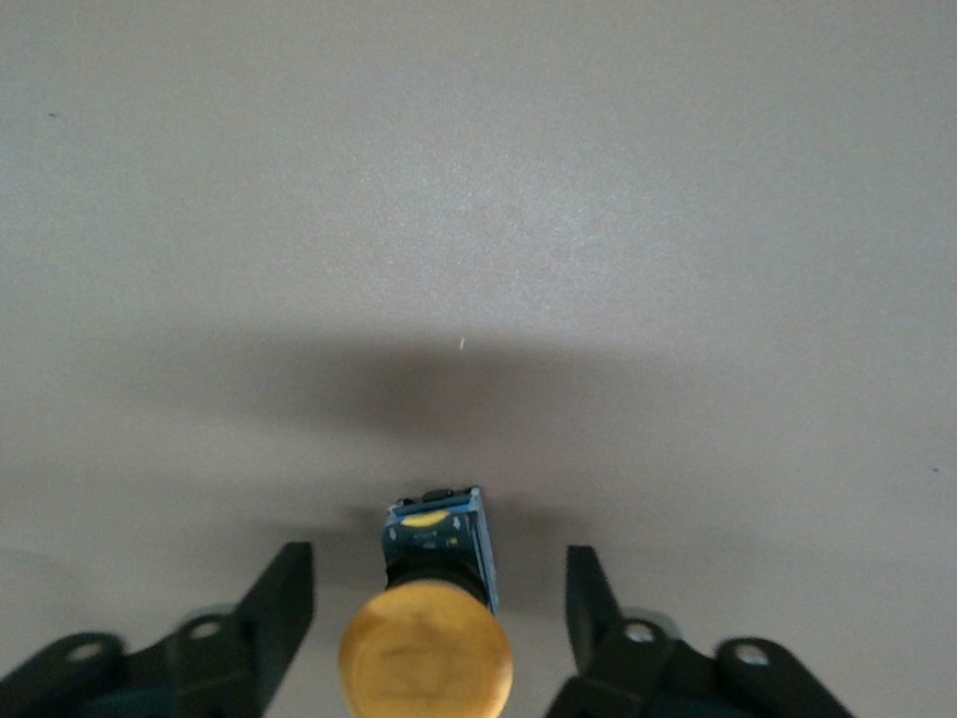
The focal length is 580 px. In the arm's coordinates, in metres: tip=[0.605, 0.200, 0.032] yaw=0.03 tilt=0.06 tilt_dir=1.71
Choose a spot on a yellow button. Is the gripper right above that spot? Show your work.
Yellow button: pixel (426, 655)
Going straight down, the gripper lands at: (444, 572)
Offset right in the image: about -0.001 m
Offset up in the image: about 0.001 m
Image right, in the arm's axes = (cos(yaw), sin(yaw)) = (cos(0.03), sin(0.03)) = (1.000, 0.030)
Image up, in the arm's axes = (-sin(yaw), cos(yaw)) = (-0.030, 1.000)
Move = offset right * image right + offset up * image up = -0.001 * (1.000, 0.030) + 0.001 * (-0.030, 1.000) = (-0.001, 0.001) m
Goal = tip + move = (0.605, 0.200) + (-0.001, 0.001) = (0.604, 0.201) m
Length of the move = sqrt((-0.001)^2 + 0.001^2) = 0.001 m
Lined up (within 0.02 m)? 0.001 < 0.02, so yes
